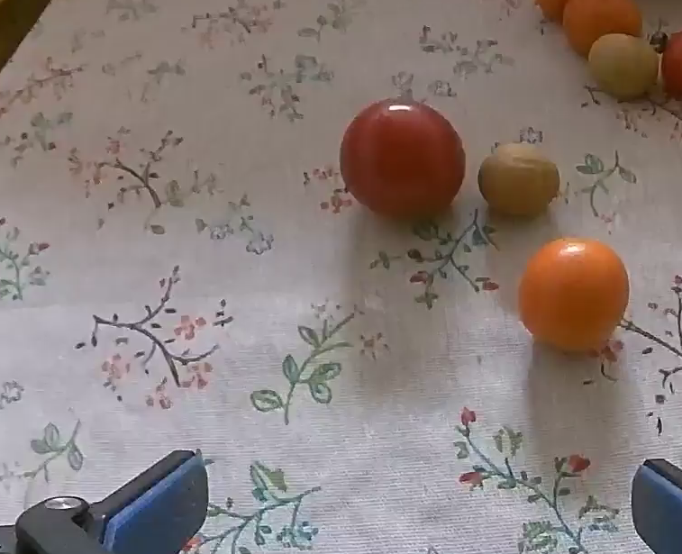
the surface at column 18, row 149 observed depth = 31.4 cm
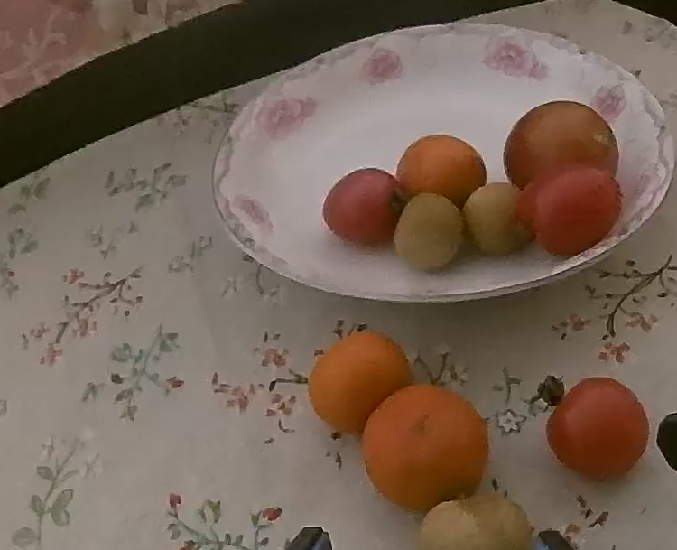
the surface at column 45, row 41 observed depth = 32.7 cm
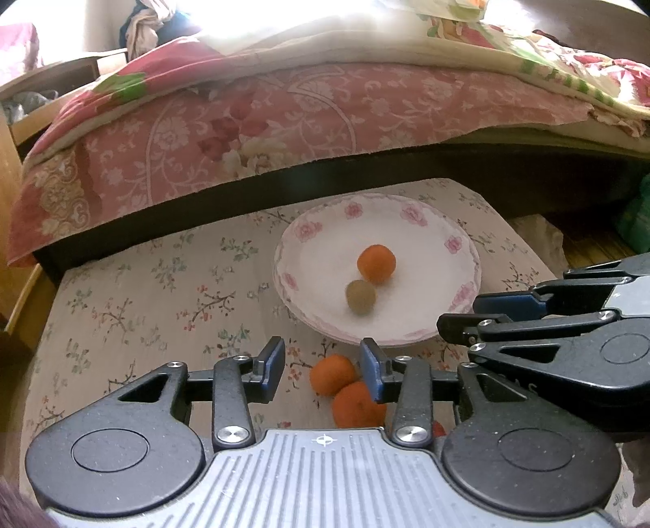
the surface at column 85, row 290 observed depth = 29.1 cm
